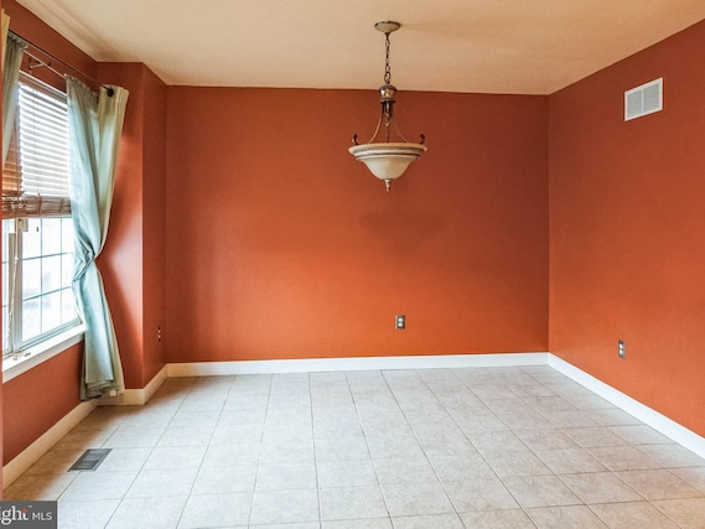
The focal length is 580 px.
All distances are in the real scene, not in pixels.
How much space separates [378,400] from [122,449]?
1.71 meters

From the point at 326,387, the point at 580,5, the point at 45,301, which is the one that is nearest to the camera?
the point at 580,5

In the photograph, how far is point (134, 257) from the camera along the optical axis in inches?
159

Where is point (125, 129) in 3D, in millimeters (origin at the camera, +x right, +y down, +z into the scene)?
(-1556, -928, 4001)

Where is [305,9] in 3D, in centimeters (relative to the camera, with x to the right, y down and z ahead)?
(-24, -132, 300)

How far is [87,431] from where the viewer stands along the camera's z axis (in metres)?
3.53

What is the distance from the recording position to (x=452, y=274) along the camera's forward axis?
4.99 m

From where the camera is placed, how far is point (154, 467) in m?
3.01

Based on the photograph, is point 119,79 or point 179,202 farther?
point 179,202

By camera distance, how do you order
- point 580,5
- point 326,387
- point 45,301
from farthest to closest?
point 326,387 → point 45,301 → point 580,5

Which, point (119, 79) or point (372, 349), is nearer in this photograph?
point (119, 79)

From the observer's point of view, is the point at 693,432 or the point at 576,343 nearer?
the point at 693,432

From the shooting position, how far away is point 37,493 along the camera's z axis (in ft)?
8.97

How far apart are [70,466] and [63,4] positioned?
7.78 ft

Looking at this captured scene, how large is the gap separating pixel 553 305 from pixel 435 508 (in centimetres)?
293

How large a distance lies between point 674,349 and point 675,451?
573 mm

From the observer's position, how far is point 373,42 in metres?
3.53

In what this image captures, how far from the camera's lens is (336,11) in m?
3.03

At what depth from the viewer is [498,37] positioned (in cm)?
345

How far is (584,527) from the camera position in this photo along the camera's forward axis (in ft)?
7.86

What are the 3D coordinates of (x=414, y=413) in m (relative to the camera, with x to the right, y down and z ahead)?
(0.42, 1.00, 3.85)

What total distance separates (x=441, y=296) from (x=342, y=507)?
8.78 feet

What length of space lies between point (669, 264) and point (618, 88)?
1.31m
